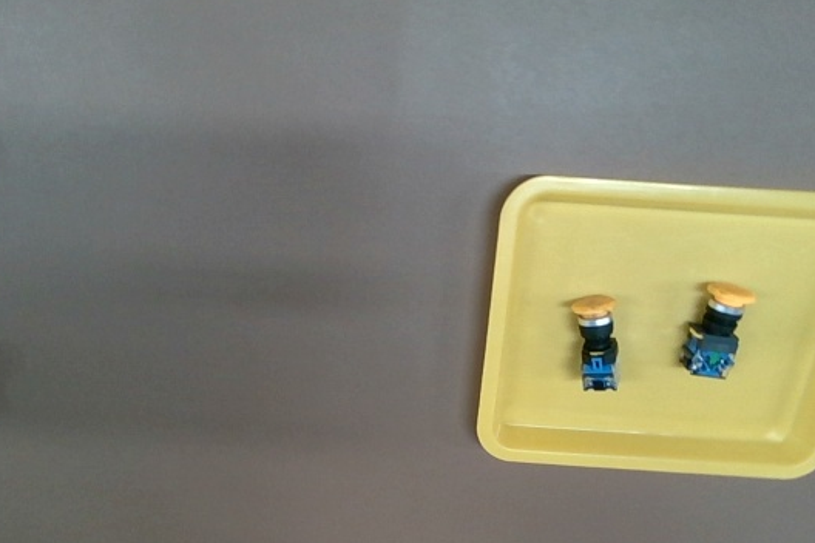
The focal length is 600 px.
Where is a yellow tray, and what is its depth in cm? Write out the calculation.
Location: (641, 242)
Opposite edges: (677, 471), (696, 187)
Size in the image = √((696 − 677)² + (471 − 187)²) = 285 px
Real size ≈ 26.2 cm
Depth = focal length × real size / size in the image = 600 × 26.2 / 285 = 55.2 cm
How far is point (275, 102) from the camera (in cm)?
48.3
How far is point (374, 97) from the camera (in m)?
0.479
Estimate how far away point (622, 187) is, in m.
0.480
